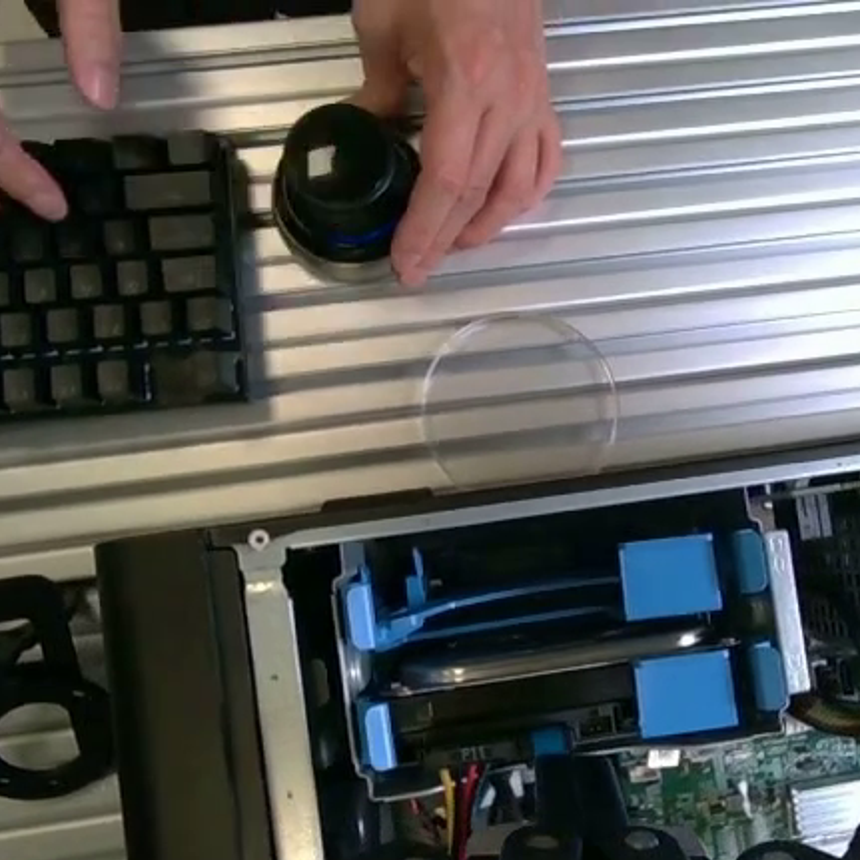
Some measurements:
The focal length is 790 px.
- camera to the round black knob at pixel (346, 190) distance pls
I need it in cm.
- 33.1 centimetres
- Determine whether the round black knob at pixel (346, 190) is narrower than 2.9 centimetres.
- no
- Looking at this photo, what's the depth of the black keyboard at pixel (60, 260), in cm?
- 33.7 centimetres
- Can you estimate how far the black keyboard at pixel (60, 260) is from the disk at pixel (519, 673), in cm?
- 27.7 centimetres
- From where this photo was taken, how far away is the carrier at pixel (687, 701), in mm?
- 208 millimetres
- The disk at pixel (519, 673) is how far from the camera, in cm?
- 21.3 centimetres
